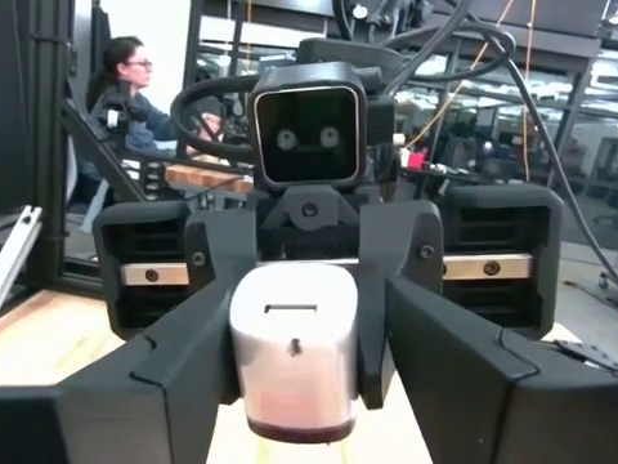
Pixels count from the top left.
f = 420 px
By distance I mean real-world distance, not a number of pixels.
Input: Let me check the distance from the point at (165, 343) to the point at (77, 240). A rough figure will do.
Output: 0.55m
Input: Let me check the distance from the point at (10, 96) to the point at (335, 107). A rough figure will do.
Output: 3.49m
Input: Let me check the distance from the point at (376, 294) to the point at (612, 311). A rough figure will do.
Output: 3.79m
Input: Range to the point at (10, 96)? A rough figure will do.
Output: 2.79m
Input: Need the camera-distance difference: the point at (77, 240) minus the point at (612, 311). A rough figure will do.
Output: -2.65m
